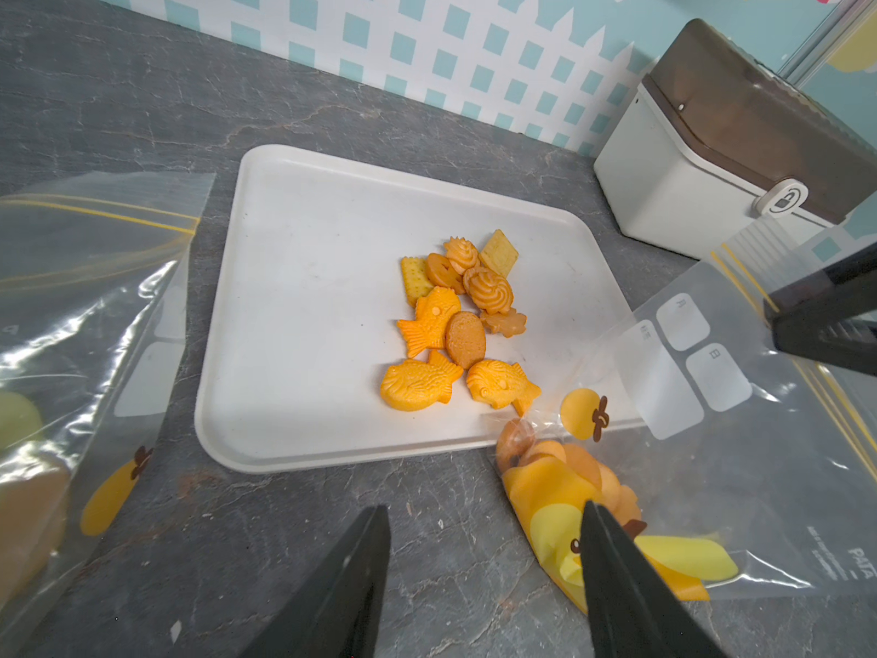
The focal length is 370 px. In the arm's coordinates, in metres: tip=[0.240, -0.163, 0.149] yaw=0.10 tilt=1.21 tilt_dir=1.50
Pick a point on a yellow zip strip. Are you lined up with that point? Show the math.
Yellow zip strip: at (847, 432)
Spot straight below the gripper: (372, 590)
Gap right in the image ≈ 0.149 m
Gap up in the image ≈ 0.039 m
Image right, in the arm's axes = (cos(yaw), sin(yaw)) = (cos(0.10), sin(0.10)) = (0.995, 0.100)
Image up, in the arm's axes = (-sin(yaw), cos(yaw)) = (-0.100, 0.995)
Move = gap right × image right + gap up × image up = 0.149 × (0.995, 0.100) + 0.039 × (-0.100, 0.995) = (0.144, 0.054) m
Target = tip + move = (0.240, -0.163) + (0.144, 0.054) = (0.384, -0.109) m
Distance to move = √(0.144² + 0.054²) = 0.154 m
Lined up (within 0.02 m)? 0.154 ≥ 0.02, so no
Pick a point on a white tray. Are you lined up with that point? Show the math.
White tray: at (328, 217)
Spot straight below the gripper: (372, 590)
Gap right in the image ≈ -0.086 m
Gap up in the image ≈ 0.247 m
Image right, in the arm's axes = (cos(yaw), sin(yaw)) = (cos(0.10), sin(0.10)) = (0.995, 0.100)
Image up, in the arm's axes = (-sin(yaw), cos(yaw)) = (-0.100, 0.995)
Move = gap right × image right + gap up × image up = -0.086 × (0.995, 0.100) + 0.247 × (-0.100, 0.995) = (-0.110, 0.237) m
Target = tip + move = (0.240, -0.163) + (-0.110, 0.237) = (0.130, 0.074) m
Distance to move = √((-0.110)² + 0.237²) = 0.261 m
Lined up (within 0.02 m)? 0.261 ≥ 0.02, so no
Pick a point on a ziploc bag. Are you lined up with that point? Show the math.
Ziploc bag: at (72, 336)
Spot straight below the gripper: (372, 590)
Gap right in the image ≈ -0.130 m
Gap up in the image ≈ 0.054 m
Image right, in the arm's axes = (cos(yaw), sin(yaw)) = (cos(0.10), sin(0.10)) = (0.995, 0.100)
Image up, in the arm's axes = (-sin(yaw), cos(yaw)) = (-0.100, 0.995)
Move = gap right × image right + gap up × image up = -0.130 × (0.995, 0.100) + 0.054 × (-0.100, 0.995) = (-0.135, 0.041) m
Target = tip + move = (0.240, -0.163) + (-0.135, 0.041) = (0.105, -0.122) m
Distance to move = √((-0.135)² + 0.041²) = 0.141 m
Lined up (within 0.02 m)? 0.141 ≥ 0.02, so no
